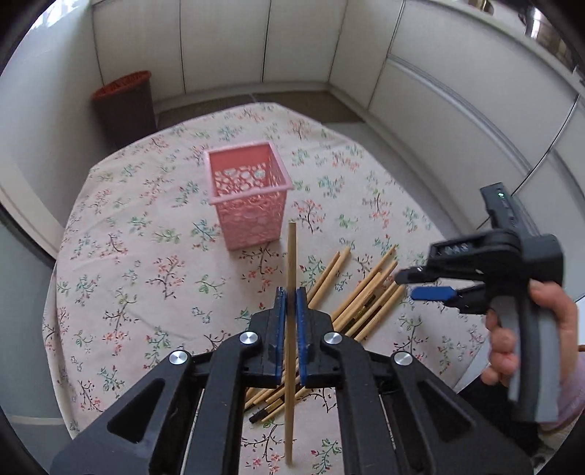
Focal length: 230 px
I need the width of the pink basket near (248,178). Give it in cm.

7.4 cm

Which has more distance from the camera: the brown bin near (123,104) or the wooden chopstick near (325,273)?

the brown bin

